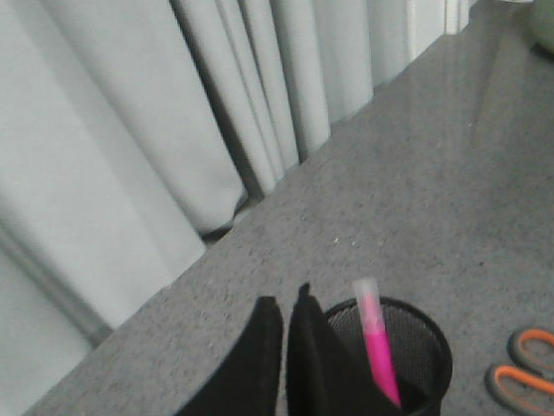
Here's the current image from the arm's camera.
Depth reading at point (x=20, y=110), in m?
Roughly 0.333 m

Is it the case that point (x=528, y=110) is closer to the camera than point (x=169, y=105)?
No

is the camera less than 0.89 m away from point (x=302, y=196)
Yes

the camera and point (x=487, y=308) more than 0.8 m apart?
No

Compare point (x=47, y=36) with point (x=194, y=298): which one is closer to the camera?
Point (x=47, y=36)

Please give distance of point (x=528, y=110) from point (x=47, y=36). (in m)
Roughly 0.559 m

